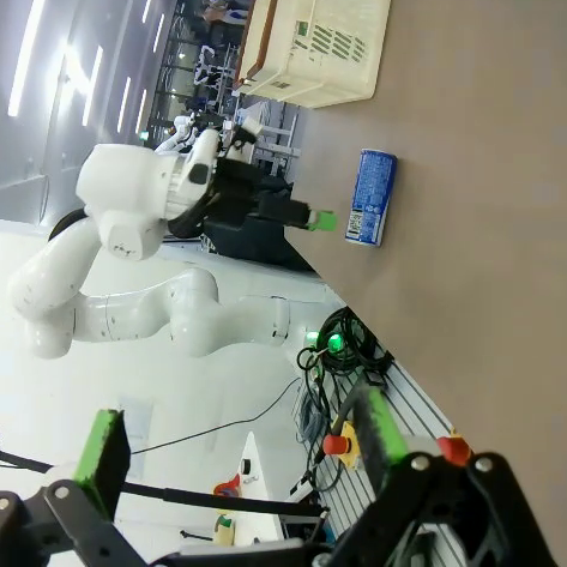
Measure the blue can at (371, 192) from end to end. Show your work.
Real size ≈ 13.2 cm
Endpoints: (362, 243), (380, 151)
Apparent size = √((380 − 362)² + (243 − 151)²) = 94 px
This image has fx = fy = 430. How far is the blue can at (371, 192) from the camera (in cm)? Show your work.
Distance from the camera = focal length × real size / apparent size = 430 × 13.2 / 94 = 60.4 cm
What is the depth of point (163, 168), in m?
0.522
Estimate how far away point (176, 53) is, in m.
5.899
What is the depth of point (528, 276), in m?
0.318
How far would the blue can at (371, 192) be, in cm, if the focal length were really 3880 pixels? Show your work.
Distance from the camera = focal length × real size / apparent size = 3880 × 13.2 / 94 = 544.9 cm
